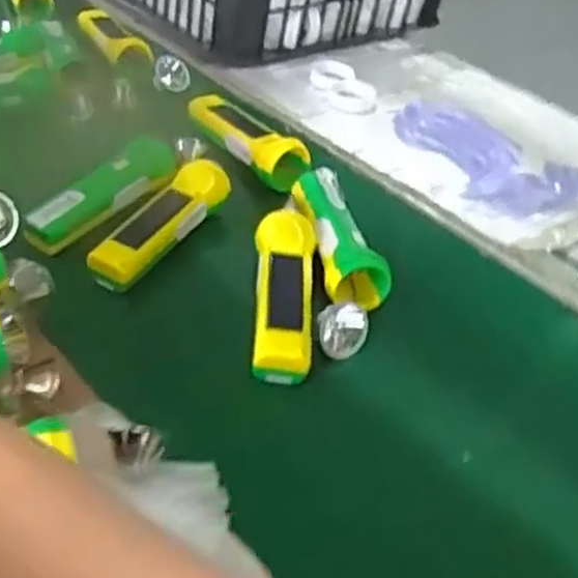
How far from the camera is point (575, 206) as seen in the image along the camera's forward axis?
853mm

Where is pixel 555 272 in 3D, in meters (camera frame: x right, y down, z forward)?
(0.243, -0.015, 0.789)

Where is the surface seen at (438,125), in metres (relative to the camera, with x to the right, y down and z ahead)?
(0.157, -0.176, 0.904)

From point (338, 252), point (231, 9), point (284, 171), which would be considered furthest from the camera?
point (231, 9)

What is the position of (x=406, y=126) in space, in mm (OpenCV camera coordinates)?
(125, -177, 913)

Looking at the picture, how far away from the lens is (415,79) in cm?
104.4

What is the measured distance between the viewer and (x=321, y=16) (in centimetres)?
106.0

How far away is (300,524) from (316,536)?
0.063 feet

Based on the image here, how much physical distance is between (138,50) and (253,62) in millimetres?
153

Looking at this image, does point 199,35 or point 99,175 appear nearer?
point 99,175

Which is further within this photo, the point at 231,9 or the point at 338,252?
the point at 231,9

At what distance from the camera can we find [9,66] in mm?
906

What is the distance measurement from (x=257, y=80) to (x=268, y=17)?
84 millimetres

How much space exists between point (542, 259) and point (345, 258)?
8.59 inches

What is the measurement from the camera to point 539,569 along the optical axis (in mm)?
745

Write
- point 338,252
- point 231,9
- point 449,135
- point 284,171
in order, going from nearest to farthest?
point 338,252, point 284,171, point 449,135, point 231,9

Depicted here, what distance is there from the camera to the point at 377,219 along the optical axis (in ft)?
2.794

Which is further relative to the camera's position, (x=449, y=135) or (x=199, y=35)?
(x=199, y=35)

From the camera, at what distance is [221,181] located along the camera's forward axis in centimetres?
73.5

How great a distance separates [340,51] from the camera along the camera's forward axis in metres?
1.114

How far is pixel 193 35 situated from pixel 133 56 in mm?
108

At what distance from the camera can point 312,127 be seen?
91.5 centimetres

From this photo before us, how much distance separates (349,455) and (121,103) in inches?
19.55
